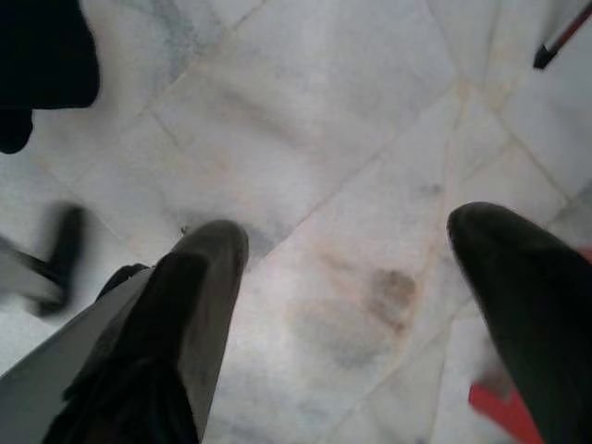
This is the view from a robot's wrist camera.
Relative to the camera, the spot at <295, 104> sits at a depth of 0.614 meters.
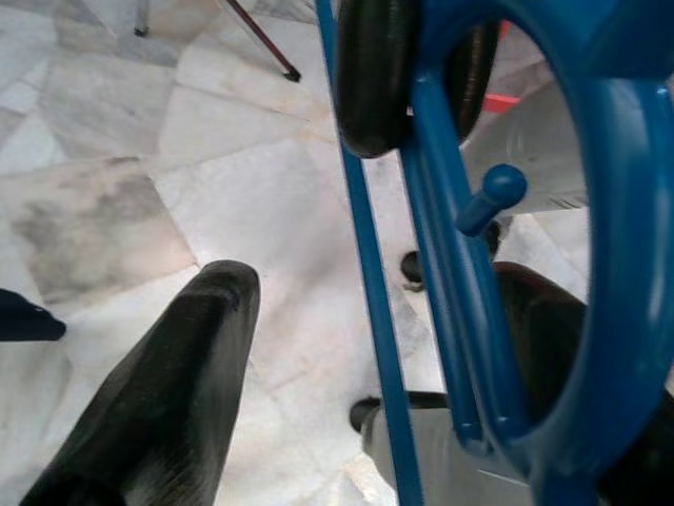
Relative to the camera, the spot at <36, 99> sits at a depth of 0.953 meters.
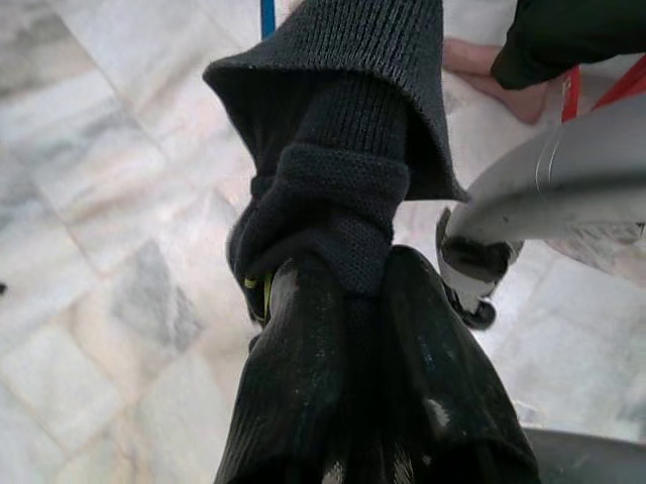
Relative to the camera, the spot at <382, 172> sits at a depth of 0.081 meters.
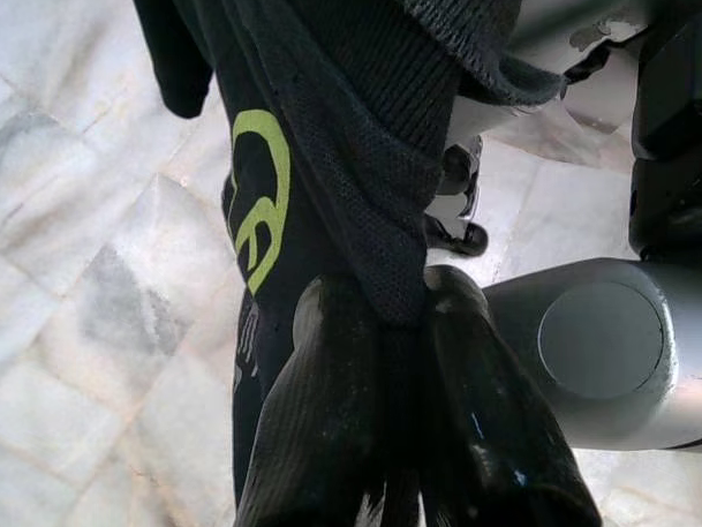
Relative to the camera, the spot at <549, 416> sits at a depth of 0.062 meters.
